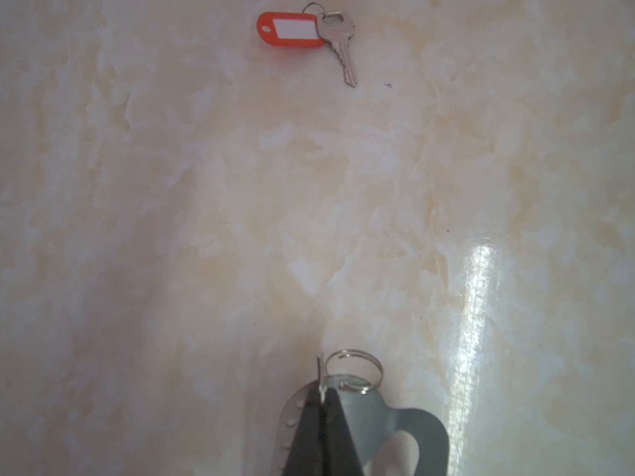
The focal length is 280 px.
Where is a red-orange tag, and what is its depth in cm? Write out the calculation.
Position in the image: (288, 29)
Opposite edges: (257, 28), (316, 30)
Size in pixels = √((316 − 257)² + (30 − 28)²) = 59 px
Physical size ≈ 3.9 cm
Distance = focal length × physical size ÷ size in pixels = 280 × 3.9 ÷ 59 = 18.5 cm
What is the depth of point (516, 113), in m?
0.18
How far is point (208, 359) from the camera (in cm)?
16.5
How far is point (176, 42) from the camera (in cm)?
19.5
